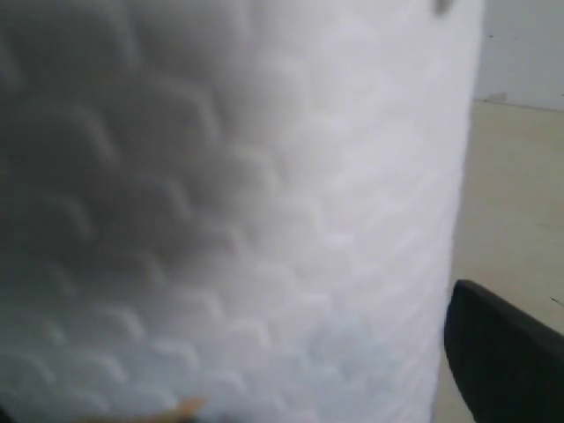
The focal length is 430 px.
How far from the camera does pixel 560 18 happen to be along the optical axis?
0.382 metres

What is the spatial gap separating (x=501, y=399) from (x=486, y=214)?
250mm

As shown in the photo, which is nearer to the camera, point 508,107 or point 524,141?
point 524,141

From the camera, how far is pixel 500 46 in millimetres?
426

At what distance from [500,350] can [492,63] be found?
41.5 centimetres

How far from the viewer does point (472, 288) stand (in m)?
0.111

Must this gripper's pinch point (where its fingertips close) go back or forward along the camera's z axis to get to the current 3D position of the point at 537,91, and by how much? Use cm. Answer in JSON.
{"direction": "forward", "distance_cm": 30.7}

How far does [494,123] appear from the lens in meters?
0.425

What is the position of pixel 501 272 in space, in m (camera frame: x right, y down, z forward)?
(0.139, 0.050, 0.276)

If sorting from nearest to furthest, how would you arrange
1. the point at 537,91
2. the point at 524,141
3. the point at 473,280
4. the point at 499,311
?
the point at 499,311 < the point at 473,280 < the point at 524,141 < the point at 537,91

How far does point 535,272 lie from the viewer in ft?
0.892

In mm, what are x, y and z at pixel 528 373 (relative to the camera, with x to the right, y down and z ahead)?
(49, 35, 86)

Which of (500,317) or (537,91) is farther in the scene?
(537,91)

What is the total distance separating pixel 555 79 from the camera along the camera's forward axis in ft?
1.350

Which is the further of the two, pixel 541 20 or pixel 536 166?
pixel 541 20

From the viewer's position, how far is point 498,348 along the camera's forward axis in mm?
97

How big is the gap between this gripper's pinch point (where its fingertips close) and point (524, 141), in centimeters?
35.7

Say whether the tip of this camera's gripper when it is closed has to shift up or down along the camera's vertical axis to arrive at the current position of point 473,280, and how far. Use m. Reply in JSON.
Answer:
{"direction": "down", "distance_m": 0.023}

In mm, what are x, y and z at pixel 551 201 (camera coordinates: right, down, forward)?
(199, 6, 323)

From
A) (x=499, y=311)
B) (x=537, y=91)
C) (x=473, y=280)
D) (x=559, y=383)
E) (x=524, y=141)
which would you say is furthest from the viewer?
(x=537, y=91)

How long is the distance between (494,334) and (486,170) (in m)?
0.299

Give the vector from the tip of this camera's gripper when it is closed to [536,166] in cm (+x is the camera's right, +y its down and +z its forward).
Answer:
(21.0, -5.3, 23.9)

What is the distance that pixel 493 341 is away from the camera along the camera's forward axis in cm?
9.8

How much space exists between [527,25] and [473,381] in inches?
15.70

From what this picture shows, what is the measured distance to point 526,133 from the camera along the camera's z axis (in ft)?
1.318

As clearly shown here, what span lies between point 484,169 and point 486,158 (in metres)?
0.018

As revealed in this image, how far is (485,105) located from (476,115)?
27 millimetres
